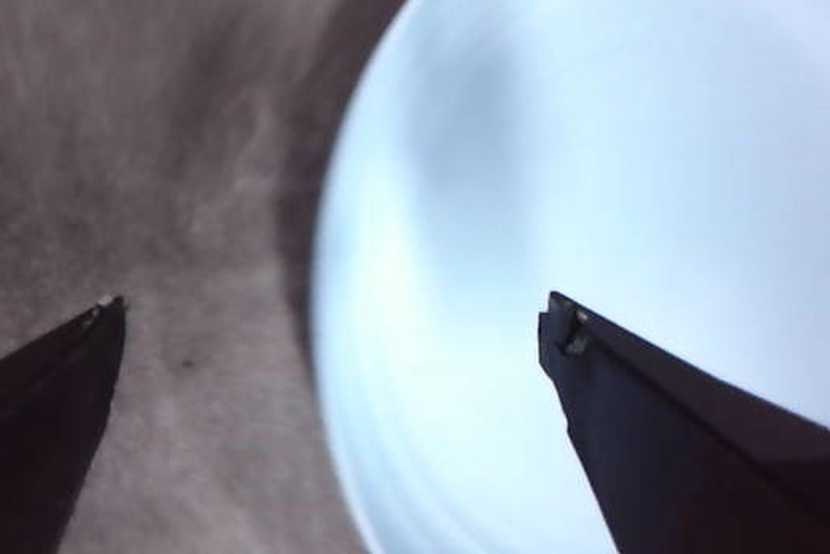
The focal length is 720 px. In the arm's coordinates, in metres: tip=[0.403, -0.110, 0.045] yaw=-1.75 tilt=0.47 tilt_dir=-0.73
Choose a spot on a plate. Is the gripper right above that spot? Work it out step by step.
Plate: pixel (587, 116)
Going straight down, the gripper lands at: (300, 299)
Gap right in the picture: about 0.070 m
Gap up in the picture: about 0.042 m
Picture right, in the arm's axes = (cos(yaw), sin(yaw)) = (cos(-1.75), sin(-1.75)) = (-0.178, -0.984)
Picture up, in the arm's axes = (-sin(yaw), cos(yaw)) = (0.984, -0.178)
Move = gap right * picture right + gap up * picture up = 0.070 * (-0.178, -0.984) + 0.042 * (0.984, -0.178) = (0.029, -0.076) m
Target = tip + move = (0.403, -0.110) + (0.029, -0.076) = (0.432, -0.186) m
Length of the move = sqrt(0.029^2 + (-0.076)^2) = 0.081 m
Lined up (within 0.02 m)? 0.081 >= 0.02, so no
